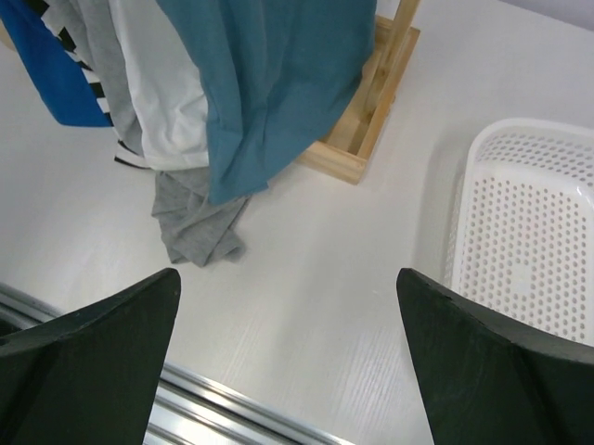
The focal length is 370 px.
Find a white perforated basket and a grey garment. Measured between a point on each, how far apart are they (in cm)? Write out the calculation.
White perforated basket: pixel (522, 238), depth ≈ 48.2 cm
Grey garment: pixel (199, 235), depth ≈ 45.7 cm
Gap across the image ≈ 42.5 cm
Depth gap = 48.2 − 45.7 = 2.5 cm
Total distance = √(gap across the image² + depth gap²) = √(42.5² + 2.5²) = 42.6 cm
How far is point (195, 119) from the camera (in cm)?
42.2
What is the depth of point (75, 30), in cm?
34.1
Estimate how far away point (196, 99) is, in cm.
42.2
